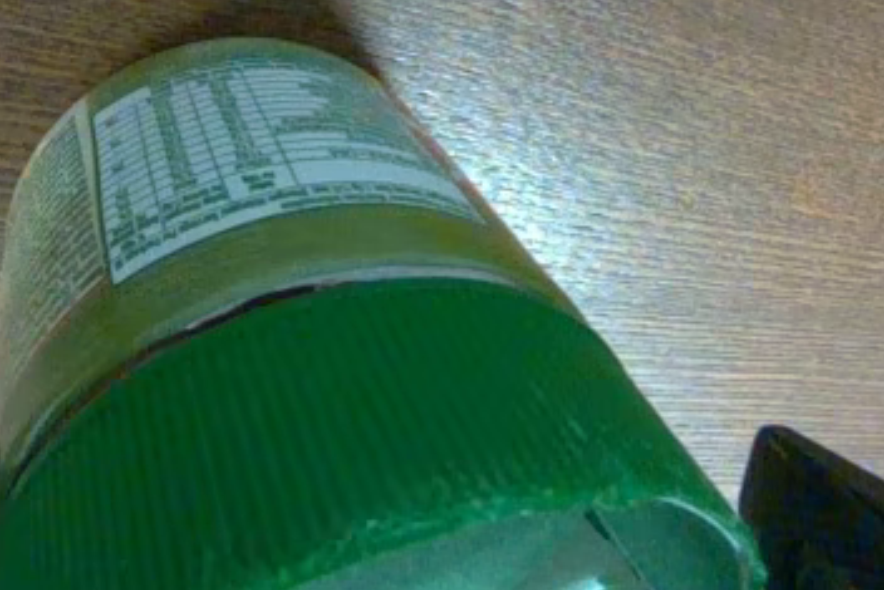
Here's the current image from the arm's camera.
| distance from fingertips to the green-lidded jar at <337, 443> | 1.6 inches |
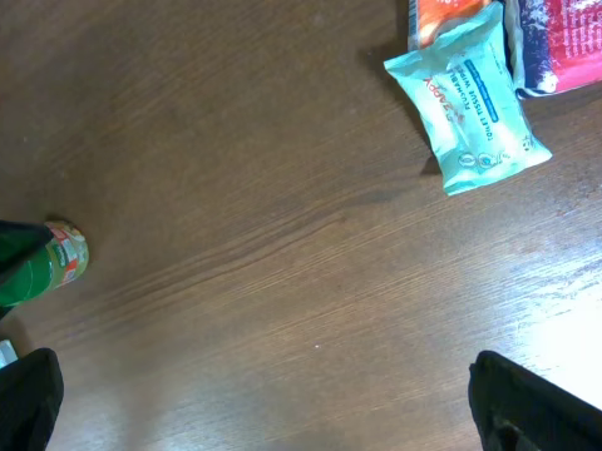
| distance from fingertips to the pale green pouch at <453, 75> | 10.8 inches |
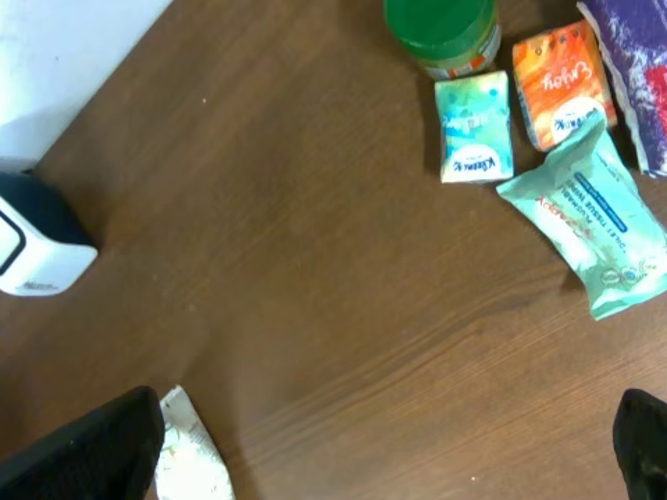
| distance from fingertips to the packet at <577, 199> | 9.7 inches |
